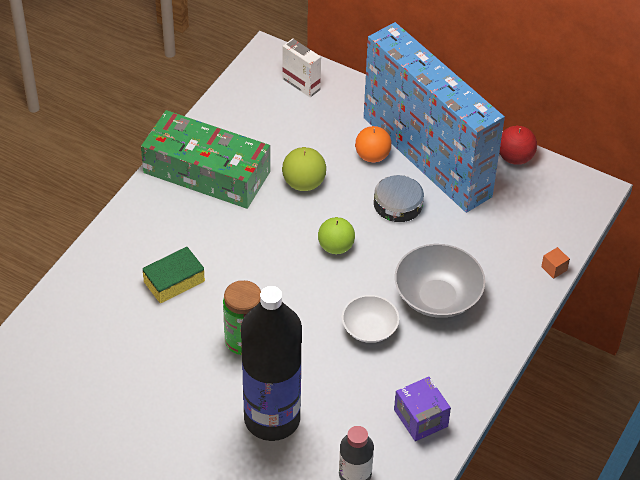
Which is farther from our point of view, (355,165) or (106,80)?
(106,80)

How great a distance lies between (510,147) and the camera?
278.9 cm

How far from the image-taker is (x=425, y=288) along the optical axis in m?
2.648

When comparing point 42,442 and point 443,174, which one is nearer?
point 42,442

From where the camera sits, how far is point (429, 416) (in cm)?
242.8

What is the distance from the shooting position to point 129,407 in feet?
8.179

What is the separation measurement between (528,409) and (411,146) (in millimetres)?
850

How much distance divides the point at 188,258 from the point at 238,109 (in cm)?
38.6

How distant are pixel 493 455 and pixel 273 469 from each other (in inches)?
39.78

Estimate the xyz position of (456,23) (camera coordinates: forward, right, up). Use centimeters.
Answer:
(305.5, 26.0, 41.3)

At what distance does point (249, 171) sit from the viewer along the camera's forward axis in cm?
271.6

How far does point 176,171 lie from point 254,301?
0.386 meters

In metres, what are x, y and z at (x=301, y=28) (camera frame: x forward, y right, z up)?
(4.147, -0.048, 0.548)

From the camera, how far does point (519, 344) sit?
8.476ft

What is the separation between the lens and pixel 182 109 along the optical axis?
3.954 metres

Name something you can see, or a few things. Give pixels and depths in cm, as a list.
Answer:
- box (301, 68): 289.2 cm

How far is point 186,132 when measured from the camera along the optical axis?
2.771 metres

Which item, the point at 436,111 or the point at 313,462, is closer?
the point at 313,462
